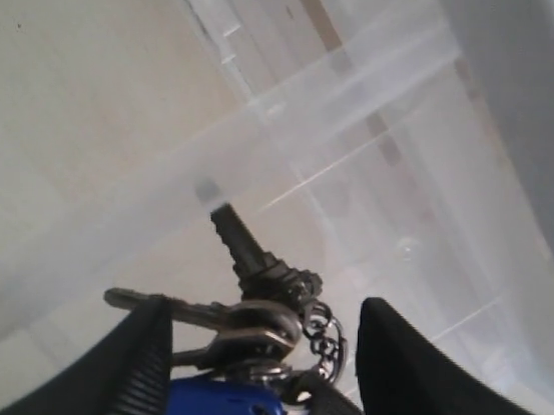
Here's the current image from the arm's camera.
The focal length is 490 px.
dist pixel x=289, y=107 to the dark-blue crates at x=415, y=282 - Can't see any dark-blue crates.
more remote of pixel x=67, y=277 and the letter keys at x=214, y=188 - Not in frame.
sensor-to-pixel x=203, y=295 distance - 11.5 inches.
